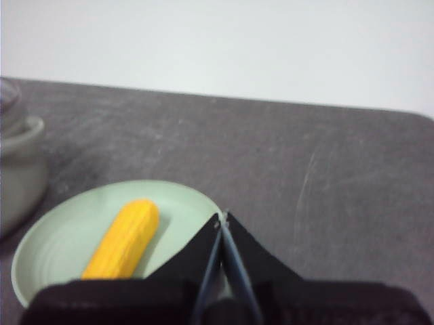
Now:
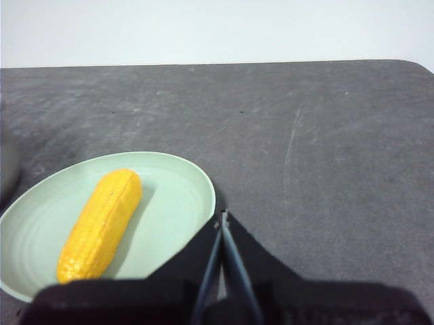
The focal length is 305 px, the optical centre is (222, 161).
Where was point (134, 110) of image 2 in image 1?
[156, 137]
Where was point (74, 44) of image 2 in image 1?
[106, 66]
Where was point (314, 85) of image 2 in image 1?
[330, 130]
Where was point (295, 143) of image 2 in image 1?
[307, 188]
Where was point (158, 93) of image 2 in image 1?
[180, 121]
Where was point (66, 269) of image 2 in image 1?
hidden
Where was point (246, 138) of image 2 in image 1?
[261, 177]
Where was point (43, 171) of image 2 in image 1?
[66, 189]
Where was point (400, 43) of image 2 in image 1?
[417, 97]
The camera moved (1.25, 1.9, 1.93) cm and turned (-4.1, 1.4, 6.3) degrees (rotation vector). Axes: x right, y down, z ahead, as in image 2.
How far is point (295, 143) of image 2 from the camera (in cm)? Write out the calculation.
Match in image 1: (307, 188)
Lens distortion: small
With the camera's turn undone = (307, 188) rotated by (4.1, -1.4, -6.3) degrees = (300, 157)
Shift in y = 157 − 143 = 14 px
Pixels from centre = 157 − 161 = -4 px
Depth = (focal length × move down − pixels from centre × move ahead) / shift = (305 × 1.9 − (-4) × 1.93) / 14 = (579.5 − (-7.72)) / 14 = 587.22 / 14 = 41.9 cm
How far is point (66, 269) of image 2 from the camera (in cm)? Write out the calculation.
Match in image 1: hidden, so can't triangulate
Depth ≈ 22.4 cm
